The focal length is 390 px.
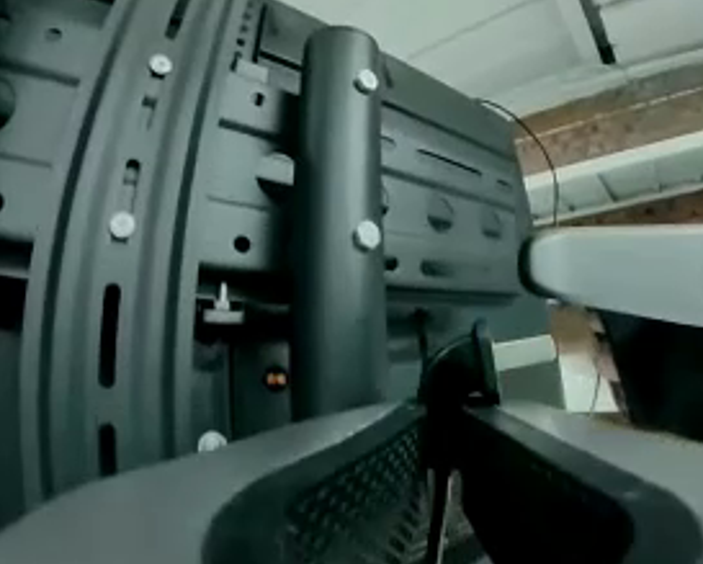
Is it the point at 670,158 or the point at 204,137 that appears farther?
the point at 670,158

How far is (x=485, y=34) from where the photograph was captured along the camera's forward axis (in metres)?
1.777

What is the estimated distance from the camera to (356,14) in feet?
5.755

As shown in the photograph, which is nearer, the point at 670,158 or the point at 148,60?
the point at 148,60

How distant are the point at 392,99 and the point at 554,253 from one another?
38.5 cm

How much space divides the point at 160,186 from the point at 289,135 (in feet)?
0.277

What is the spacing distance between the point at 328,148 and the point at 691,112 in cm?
221.1

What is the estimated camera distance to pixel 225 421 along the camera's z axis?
0.790ft

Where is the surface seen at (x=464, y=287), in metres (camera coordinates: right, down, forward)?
(0.090, 0.006, 0.305)

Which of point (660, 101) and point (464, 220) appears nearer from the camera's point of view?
point (464, 220)

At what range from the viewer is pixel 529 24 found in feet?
5.367

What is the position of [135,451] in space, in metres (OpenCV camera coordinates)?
(-0.098, 0.078, 0.169)

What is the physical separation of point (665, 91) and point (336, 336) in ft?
7.575

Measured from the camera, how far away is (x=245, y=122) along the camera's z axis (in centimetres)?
22.0

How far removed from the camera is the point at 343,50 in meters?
0.205

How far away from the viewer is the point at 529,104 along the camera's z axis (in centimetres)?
201.2

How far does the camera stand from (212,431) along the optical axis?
0.772ft
